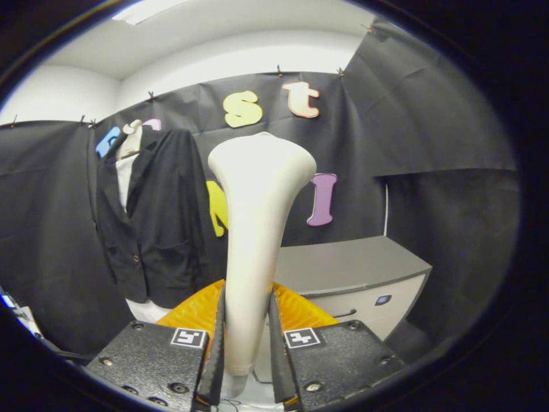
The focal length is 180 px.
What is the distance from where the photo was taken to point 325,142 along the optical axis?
0.825 meters

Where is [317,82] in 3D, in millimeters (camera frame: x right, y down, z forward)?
(275, -790, 779)

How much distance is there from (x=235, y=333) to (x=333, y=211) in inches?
33.74

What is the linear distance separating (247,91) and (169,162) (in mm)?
728

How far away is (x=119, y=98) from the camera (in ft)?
3.618

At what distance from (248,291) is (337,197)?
33.04 inches

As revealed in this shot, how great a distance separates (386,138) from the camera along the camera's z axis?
0.615 meters

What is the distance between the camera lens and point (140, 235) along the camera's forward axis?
1.398 feet

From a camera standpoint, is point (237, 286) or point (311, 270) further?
point (311, 270)

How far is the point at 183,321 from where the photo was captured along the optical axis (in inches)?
2.81

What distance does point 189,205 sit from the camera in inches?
17.93

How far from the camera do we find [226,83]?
82.7 cm

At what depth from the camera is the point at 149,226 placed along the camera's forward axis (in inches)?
16.84

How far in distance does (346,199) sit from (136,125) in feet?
3.202

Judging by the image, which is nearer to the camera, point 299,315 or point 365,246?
point 299,315

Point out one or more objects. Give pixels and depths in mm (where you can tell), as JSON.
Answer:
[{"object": "grey cabinet", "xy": [365, 274], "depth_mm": 362}, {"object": "cream-white garment steamer", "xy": [256, 229]}, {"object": "white mannequin form", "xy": [130, 143], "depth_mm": 446}, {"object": "black jacket", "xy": [159, 229], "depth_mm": 430}]

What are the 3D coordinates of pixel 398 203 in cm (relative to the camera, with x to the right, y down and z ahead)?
(57.0, -1.5, 69.3)

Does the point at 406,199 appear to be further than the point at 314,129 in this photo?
No
